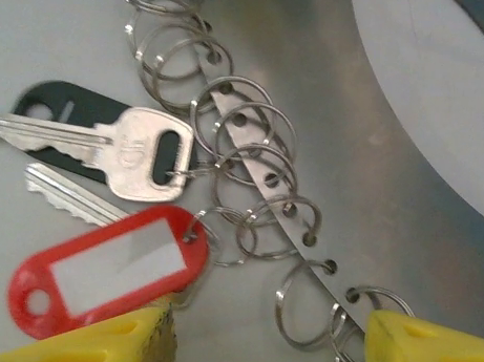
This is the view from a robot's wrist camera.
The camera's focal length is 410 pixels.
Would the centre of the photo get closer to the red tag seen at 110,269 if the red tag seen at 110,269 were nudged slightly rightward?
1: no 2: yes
2: yes
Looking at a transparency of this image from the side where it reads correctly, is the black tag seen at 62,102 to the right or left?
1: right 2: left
2: left
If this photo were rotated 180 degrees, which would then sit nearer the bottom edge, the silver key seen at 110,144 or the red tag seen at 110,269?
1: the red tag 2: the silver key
2: the silver key
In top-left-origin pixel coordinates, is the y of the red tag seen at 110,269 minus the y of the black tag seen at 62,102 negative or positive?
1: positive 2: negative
1: positive
